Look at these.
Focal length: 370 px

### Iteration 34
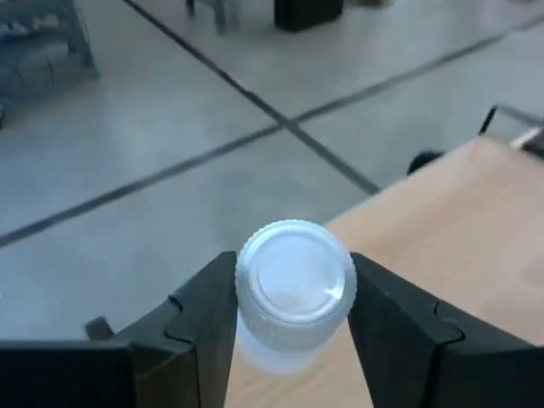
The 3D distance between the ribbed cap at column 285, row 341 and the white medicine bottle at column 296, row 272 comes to 0.02 m.

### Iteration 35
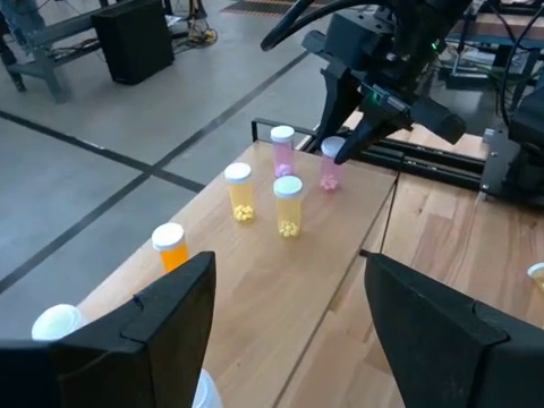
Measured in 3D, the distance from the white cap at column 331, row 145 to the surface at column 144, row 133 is 2.46 m.

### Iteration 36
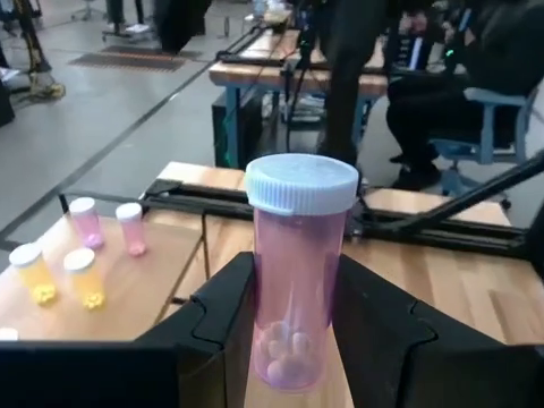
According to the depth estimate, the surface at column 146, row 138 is 2.96 m from the camera.
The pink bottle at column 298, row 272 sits 0.09 m from the camera.
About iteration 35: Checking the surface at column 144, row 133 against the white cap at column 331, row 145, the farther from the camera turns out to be the surface at column 144, row 133.
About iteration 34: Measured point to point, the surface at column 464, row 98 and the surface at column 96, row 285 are 2.42 m apart.
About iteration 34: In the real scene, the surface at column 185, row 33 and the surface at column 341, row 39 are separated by 1.35 m, point to point.
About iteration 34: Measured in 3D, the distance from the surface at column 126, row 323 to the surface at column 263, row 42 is 2.54 m.
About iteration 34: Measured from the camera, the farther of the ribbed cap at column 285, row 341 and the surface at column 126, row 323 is the surface at column 126, row 323.
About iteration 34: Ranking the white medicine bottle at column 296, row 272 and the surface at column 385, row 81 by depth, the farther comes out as the surface at column 385, row 81.
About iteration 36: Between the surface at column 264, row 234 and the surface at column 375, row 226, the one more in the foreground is the surface at column 264, row 234.
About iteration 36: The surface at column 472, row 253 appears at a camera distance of 0.67 m.
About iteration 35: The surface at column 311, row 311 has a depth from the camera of 0.31 m.
